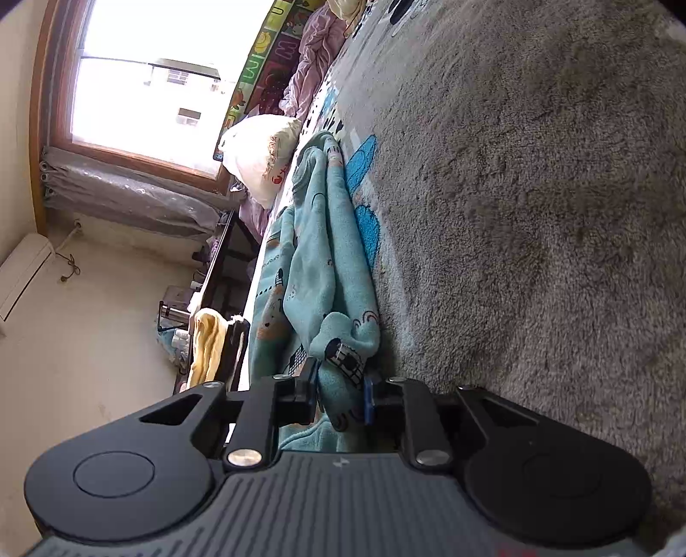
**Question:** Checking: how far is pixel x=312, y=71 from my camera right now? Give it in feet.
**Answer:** 3.7 ft

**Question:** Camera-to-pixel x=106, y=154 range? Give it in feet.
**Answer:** 5.4 ft

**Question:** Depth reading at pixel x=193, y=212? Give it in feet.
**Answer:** 6.2 ft

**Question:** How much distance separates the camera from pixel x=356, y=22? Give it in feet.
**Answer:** 2.8 ft

